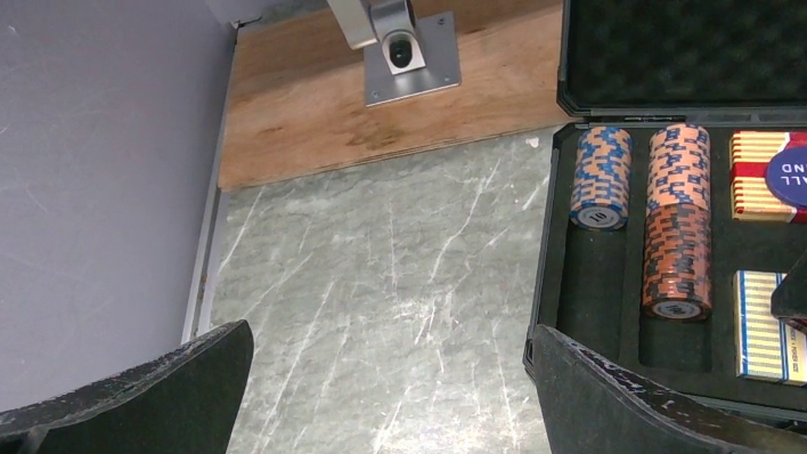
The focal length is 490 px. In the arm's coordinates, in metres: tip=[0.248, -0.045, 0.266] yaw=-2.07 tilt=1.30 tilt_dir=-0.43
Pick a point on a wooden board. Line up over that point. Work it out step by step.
Wooden board: at (302, 130)
Spot straight below the gripper: (485, 427)
Gap right in the picture ~ -0.176 m
Gap up in the picture ~ 0.304 m
Picture right, in the arm's axes = (cos(yaw), sin(yaw)) = (cos(-2.07), sin(-2.07)) = (-0.479, -0.878)
Picture up, in the arm's axes = (-sin(yaw), cos(yaw)) = (0.878, -0.479)
Move = gap right * picture right + gap up * picture up = -0.176 * (-0.479, -0.878) + 0.304 * (0.878, -0.479) = (0.351, 0.009) m
Target = tip + move = (0.248, -0.045) + (0.351, 0.009) = (0.599, -0.036) m
Distance to move = sqrt(0.351**2 + 0.009**2) = 0.351 m
Already lined up (within 0.02 m)? 0.351 >= 0.02, so no
